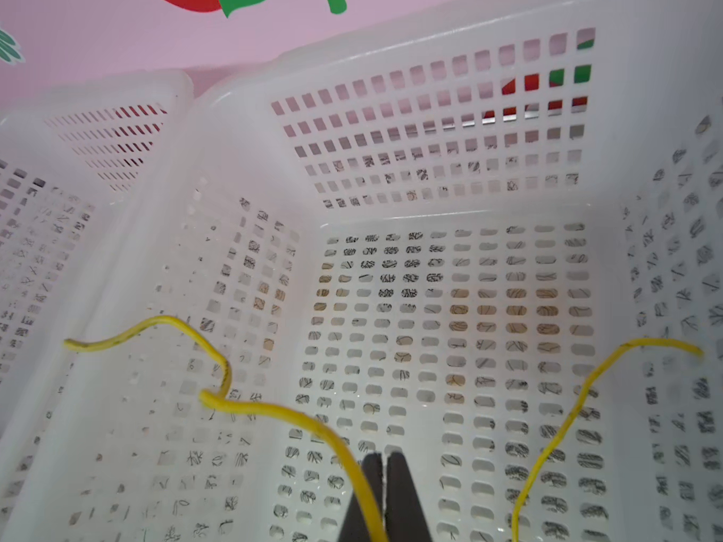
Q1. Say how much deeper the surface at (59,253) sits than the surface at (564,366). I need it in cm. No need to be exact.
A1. Looks like 20 centimetres.

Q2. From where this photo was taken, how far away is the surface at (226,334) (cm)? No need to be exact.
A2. Its depth is about 21 centimetres.

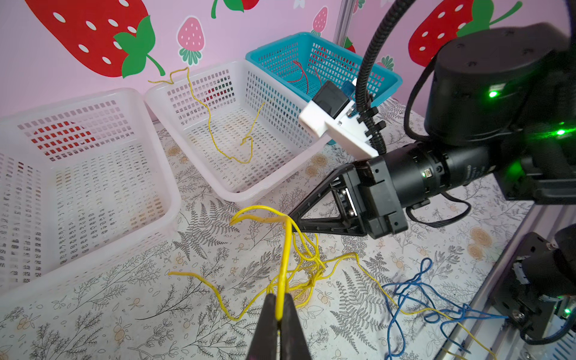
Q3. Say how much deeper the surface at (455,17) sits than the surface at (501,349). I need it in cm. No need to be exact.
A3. Looks like 20 centimetres.

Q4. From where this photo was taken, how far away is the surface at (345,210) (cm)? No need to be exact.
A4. Its depth is about 20 centimetres.

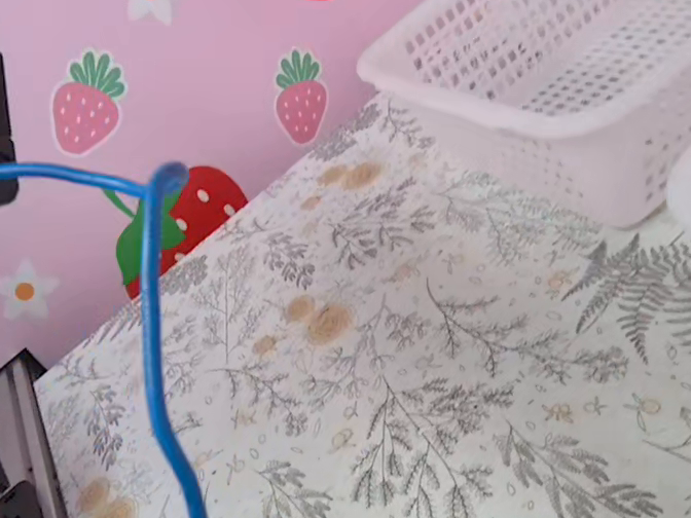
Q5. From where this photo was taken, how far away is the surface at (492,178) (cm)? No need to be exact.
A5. Its depth is about 55 centimetres.

